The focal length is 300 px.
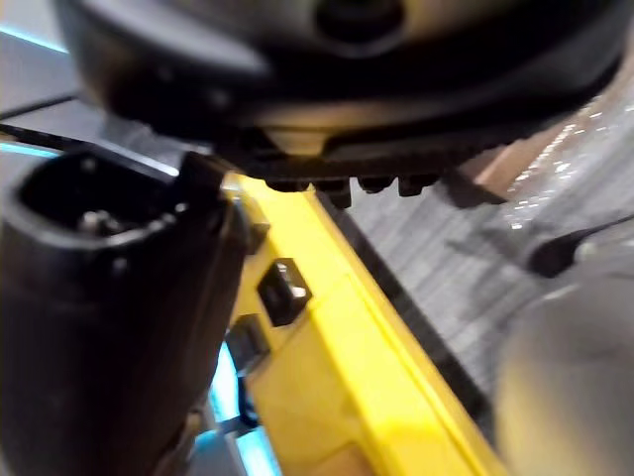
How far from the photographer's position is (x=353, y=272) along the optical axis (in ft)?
1.912

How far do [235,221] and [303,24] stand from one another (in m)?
0.037

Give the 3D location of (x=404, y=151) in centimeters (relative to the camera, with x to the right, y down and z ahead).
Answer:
(1.7, -1.9, 6.1)

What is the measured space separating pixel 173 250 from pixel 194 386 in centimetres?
3.3

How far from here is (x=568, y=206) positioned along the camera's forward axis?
1.828 ft

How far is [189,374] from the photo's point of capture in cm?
6.1

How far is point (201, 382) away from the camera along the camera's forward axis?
0.069 m

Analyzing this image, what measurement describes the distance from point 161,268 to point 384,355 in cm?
53.7

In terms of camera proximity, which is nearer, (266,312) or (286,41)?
(286,41)

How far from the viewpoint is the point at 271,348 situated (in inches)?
26.54

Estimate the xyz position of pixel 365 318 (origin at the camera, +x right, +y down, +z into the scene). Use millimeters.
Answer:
(79, 142, 560)

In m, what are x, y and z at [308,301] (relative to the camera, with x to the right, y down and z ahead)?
(-0.031, 0.129, 0.650)

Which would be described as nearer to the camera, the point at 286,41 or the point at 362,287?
the point at 286,41

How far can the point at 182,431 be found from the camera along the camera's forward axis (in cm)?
6.8

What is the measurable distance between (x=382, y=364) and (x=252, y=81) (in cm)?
55.6

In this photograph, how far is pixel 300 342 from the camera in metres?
0.652

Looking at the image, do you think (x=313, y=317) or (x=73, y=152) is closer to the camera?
(x=73, y=152)

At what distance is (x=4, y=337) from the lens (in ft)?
0.142

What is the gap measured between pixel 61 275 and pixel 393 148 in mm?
57

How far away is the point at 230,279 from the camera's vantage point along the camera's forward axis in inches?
2.64

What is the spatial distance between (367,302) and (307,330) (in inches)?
6.64
